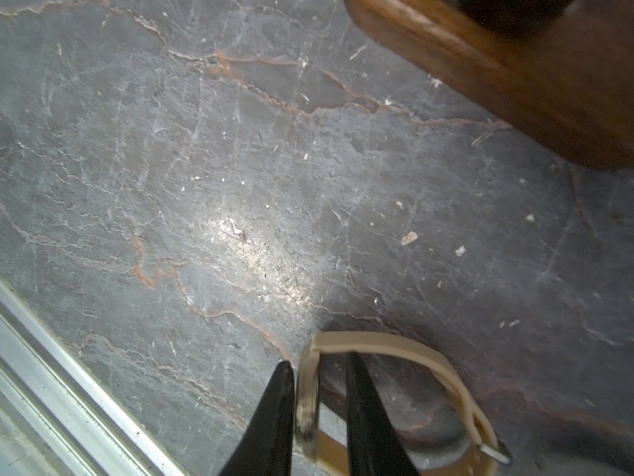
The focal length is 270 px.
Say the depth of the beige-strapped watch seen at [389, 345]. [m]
0.106 metres

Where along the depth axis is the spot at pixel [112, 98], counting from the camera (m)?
0.128 metres

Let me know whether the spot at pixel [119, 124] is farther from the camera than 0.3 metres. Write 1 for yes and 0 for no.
0

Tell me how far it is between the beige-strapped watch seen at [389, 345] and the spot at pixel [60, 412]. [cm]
19.8 centimetres

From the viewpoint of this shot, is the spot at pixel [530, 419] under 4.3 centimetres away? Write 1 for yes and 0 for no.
0

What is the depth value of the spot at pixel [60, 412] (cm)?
16.0 centimetres

